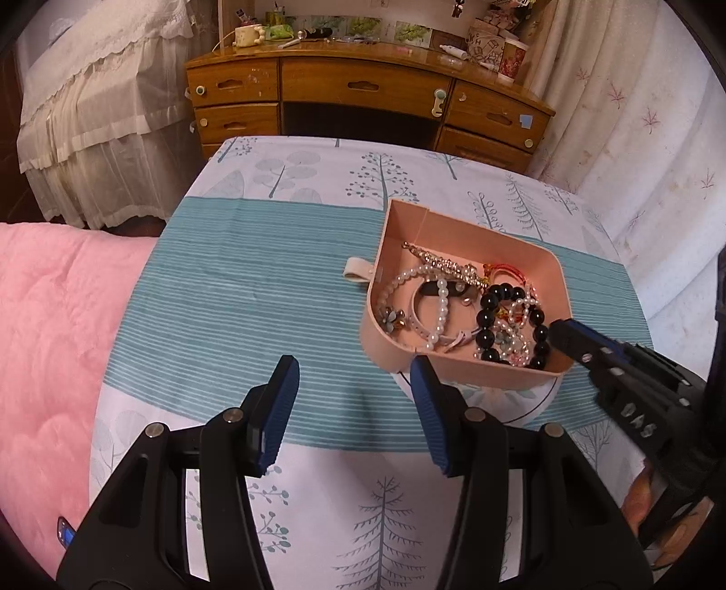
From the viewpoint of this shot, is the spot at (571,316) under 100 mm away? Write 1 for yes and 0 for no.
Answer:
0
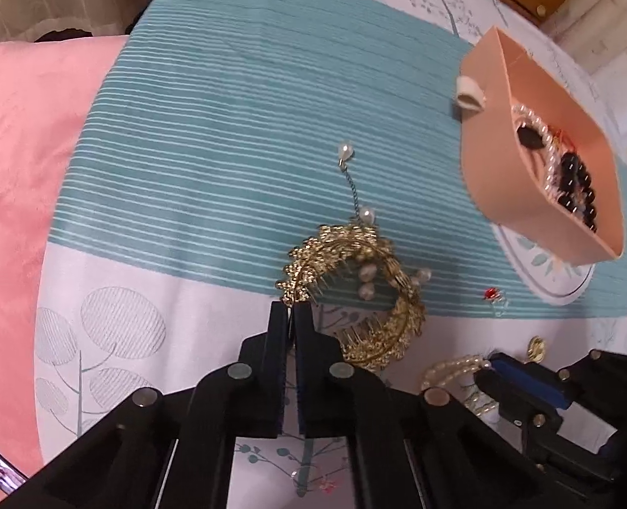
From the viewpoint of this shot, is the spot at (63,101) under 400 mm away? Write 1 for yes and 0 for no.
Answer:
1
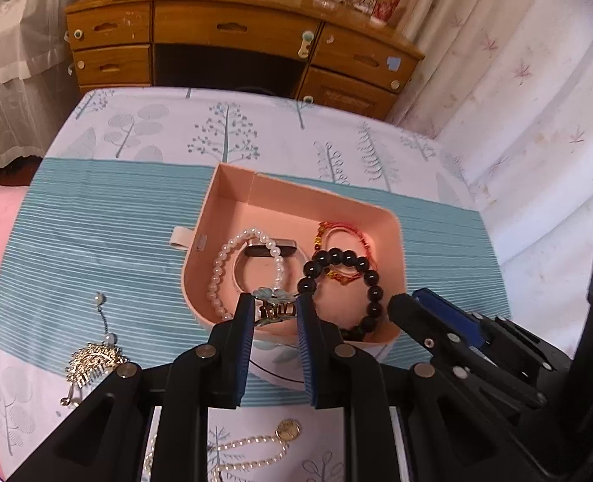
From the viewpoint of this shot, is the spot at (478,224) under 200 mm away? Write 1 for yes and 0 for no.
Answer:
0
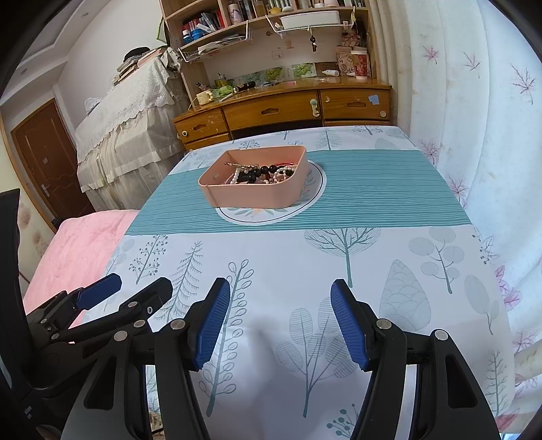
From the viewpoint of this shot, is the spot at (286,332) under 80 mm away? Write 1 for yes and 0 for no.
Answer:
0
